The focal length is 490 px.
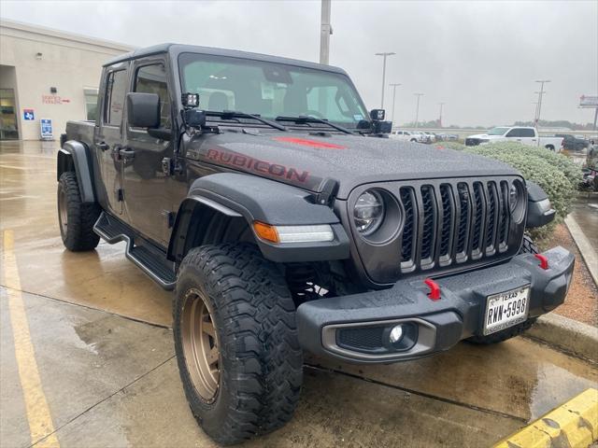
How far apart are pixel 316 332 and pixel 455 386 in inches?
59.8

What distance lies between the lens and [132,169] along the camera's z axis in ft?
12.7

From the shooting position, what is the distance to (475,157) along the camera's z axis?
9.57ft

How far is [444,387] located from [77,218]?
4.00 metres

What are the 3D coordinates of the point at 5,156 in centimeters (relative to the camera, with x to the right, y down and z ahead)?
(-1053, -243, 1773)

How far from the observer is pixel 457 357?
3.40 meters

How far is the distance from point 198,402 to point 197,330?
0.37 meters

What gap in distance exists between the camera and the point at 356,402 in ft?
9.27

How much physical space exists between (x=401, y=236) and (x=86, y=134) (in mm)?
4061

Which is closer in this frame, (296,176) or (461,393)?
(296,176)

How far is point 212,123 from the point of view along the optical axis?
3.16 m

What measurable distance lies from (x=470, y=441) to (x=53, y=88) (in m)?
28.9

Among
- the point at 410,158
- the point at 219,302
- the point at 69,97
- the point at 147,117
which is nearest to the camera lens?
the point at 219,302

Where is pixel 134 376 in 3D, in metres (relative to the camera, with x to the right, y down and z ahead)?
(-1.01, 0.93, 3.02)

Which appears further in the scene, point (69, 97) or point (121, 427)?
point (69, 97)

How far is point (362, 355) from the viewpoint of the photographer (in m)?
1.98

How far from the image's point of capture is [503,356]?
3424 mm

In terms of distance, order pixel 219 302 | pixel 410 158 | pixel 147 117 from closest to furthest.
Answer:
pixel 219 302 → pixel 410 158 → pixel 147 117

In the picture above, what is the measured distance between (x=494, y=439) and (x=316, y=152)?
1.73 metres

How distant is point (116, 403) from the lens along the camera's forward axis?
273cm

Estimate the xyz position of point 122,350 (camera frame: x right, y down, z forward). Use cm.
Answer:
(-119, 86, 335)

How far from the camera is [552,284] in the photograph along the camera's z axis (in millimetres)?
2484

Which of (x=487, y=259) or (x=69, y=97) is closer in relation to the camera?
(x=487, y=259)
